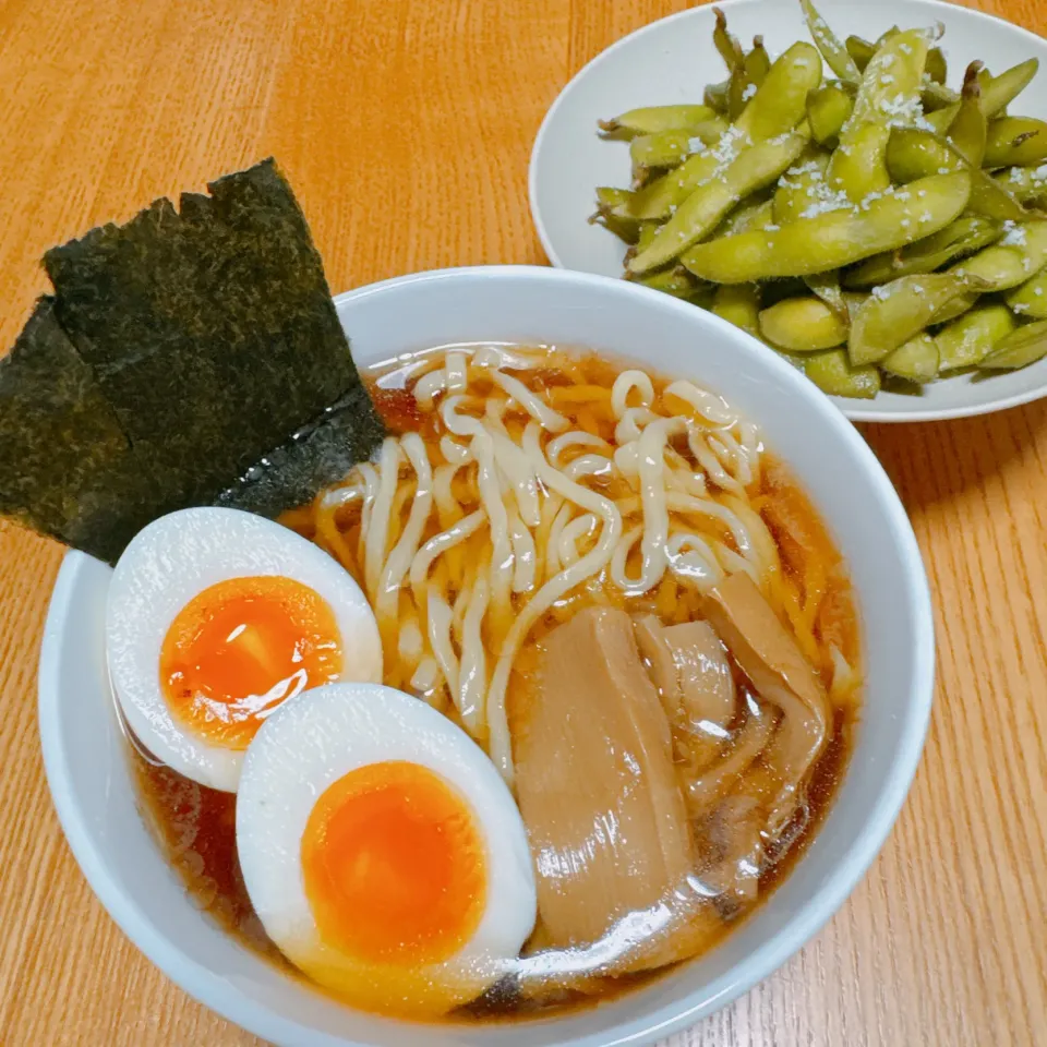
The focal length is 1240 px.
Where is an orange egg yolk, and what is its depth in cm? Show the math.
Pixel: (394, 866)
Edge pixels: (368, 766), (418, 964)
Span in pixels = sqrt((418 - 368)^2 + (964 - 766)^2) = 204 px
Physical span ≈ 3.3 cm
Distance = focal length * physical span / span in pixels = 1240 * 3.3 / 204 = 20.1 cm
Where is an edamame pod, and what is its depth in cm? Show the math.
Pixel: (833, 235)
Edge pixels: (692, 272), (969, 197)
Span in pixels = sqrt((969 - 692)^2 + (272 - 197)^2) = 287 px
Physical span ≈ 5.9 cm
Distance = focal length * physical span / span in pixels = 1240 * 5.9 / 287 = 25.5 cm
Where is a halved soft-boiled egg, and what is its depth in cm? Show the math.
Pixel: (384, 851)
Edge pixels: (292, 703), (472, 998)
Span in pixels = sqrt((472 - 292)^2 + (998 - 703)^2) = 346 px
Physical span ≈ 5.6 cm
Distance = focal length * physical span / span in pixels = 1240 * 5.6 / 346 = 20.1 cm
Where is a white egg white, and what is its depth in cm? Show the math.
Pixel: (289, 805)
Edge pixels: (286, 703), (479, 991)
Span in pixels = sqrt((479 - 286)^2 + (991 - 703)^2) = 347 px
Physical span ≈ 5.7 cm
Distance = focal length * physical span / span in pixels = 1240 * 5.7 / 347 = 20.4 cm
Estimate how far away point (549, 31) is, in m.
0.34
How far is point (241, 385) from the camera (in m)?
0.22
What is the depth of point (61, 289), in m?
0.19
